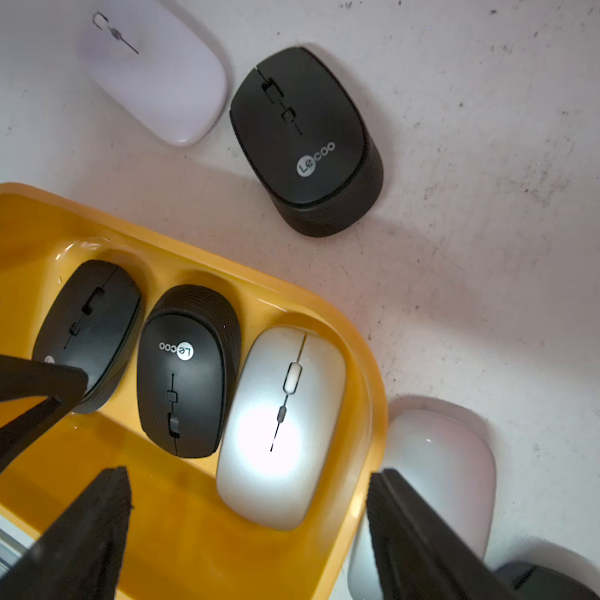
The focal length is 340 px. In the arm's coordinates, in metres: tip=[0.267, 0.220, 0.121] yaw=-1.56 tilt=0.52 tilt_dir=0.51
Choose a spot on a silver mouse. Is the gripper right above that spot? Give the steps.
Silver mouse: pixel (279, 438)
Where the gripper would land: (303, 397)
Error right in the picture ≈ -0.012 m
Error up in the picture ≈ -0.021 m
Picture right, in the arm's axes = (cos(yaw), sin(yaw)) = (cos(-1.56), sin(-1.56)) = (0.011, -1.000)
Picture up, in the arm's axes = (-sin(yaw), cos(yaw)) = (1.000, 0.011)
Move = error right × picture right + error up × picture up = -0.012 × (0.011, -1.000) + (-0.021) × (1.000, 0.011) = (-0.021, 0.012) m
Goal = tip + move = (0.267, 0.220) + (-0.021, 0.012) = (0.246, 0.232) m
Length of the move = √((-0.021)² + 0.012²) = 0.024 m
Lined up (within 0.02 m)? 0.024 ≥ 0.02, so no
